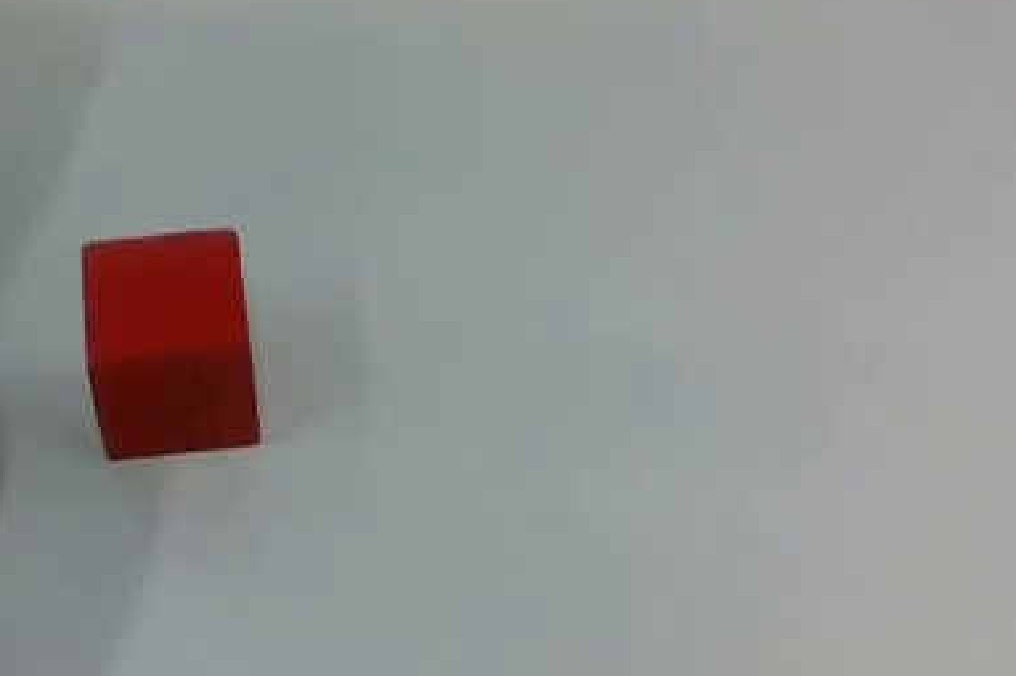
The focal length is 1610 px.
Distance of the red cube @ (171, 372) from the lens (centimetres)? Approximately 46.8cm.
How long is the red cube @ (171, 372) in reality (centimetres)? Approximately 6.5cm.
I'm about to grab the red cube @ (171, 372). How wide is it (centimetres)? Approximately 4.6cm.
